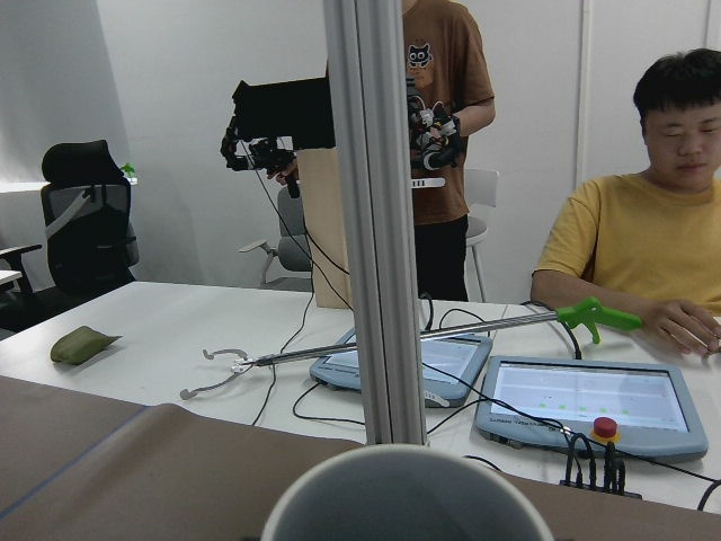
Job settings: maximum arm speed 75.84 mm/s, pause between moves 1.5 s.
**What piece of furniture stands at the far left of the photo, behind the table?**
A black office chair

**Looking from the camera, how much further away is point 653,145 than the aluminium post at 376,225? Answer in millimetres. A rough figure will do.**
About 651 millimetres.

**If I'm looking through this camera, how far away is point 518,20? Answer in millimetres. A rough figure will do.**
About 2083 millimetres.

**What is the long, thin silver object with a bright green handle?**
It looks like a reacher grabber tool with a pair of claws at one end.

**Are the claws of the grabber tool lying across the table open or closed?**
Open

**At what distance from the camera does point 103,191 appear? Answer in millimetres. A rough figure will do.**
About 2680 millimetres.

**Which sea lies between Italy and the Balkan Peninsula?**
The Adriatic Sea lies between Italy and the Balkan Peninsula.

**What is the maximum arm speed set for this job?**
75.84 mm/s

